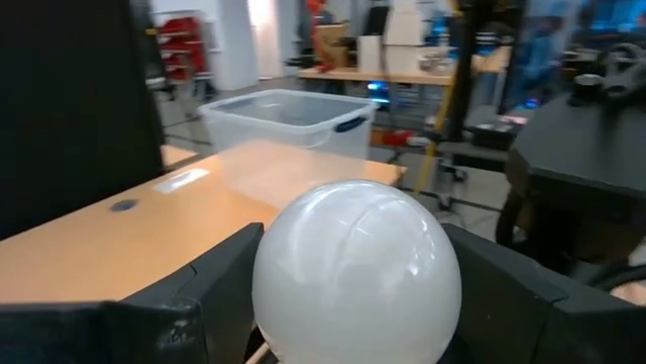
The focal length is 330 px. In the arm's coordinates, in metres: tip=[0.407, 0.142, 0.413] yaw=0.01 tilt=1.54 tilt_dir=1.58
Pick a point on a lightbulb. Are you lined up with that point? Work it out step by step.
Lightbulb: at (355, 272)
Spot straight below the gripper: (355, 242)
Error right in the image ~ -0.001 m
Error up in the image ~ -0.026 m
Image right, in the arm's axes = (cos(yaw), sin(yaw)) = (cos(0.01), sin(0.01)) = (1.000, 0.010)
Image up, in the arm's axes = (-sin(yaw), cos(yaw)) = (-0.010, 1.000)
Move = error right * image right + error up * image up = -0.001 * (1.000, 0.010) + (-0.026) * (-0.010, 1.000) = (-0.001, -0.026) m
Goal = tip + move = (0.407, 0.142) + (-0.001, -0.026) = (0.406, 0.116) m
Distance to move = sqrt((-0.001)**2 + (-0.026)**2) = 0.026 m
Lined up (within 0.02 m)? 0.026 >= 0.02, so no
